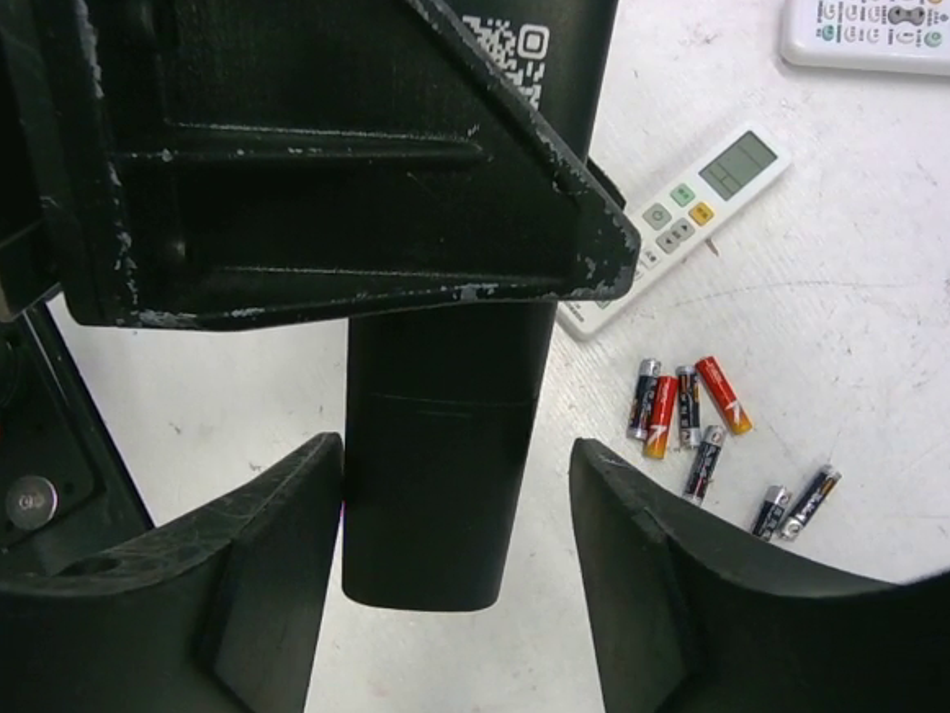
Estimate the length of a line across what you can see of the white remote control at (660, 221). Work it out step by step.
Real span ≈ 3.5 cm
Edges: (645, 204), (687, 253)
Span in pixels = √((687 − 645)² + (253 − 204)²) = 65 px
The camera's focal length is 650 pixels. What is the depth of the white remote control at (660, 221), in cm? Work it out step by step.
Depth = focal length × real span / span in pixels = 650 × 3.5 / 65 = 35.0 cm
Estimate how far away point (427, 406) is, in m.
0.130
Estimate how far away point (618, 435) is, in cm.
34.3
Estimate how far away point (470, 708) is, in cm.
32.9
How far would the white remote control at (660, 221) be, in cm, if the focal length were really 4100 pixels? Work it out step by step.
Depth = focal length × real span / span in pixels = 4100 × 3.5 / 65 = 220.8 cm
